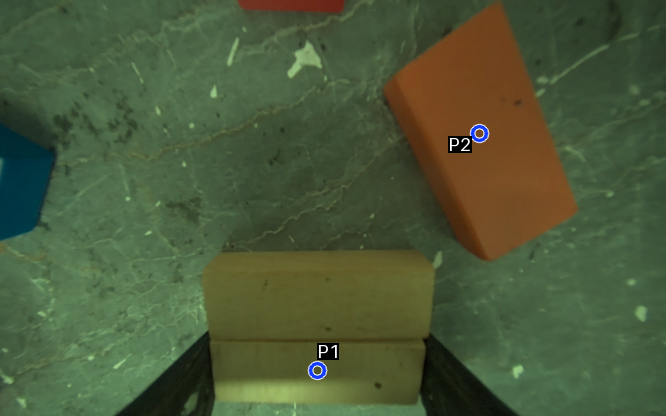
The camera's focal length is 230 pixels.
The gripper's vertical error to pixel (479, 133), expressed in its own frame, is 76 mm up.
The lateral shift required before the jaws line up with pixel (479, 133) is 45 mm right.
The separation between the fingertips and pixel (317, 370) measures 15 mm.
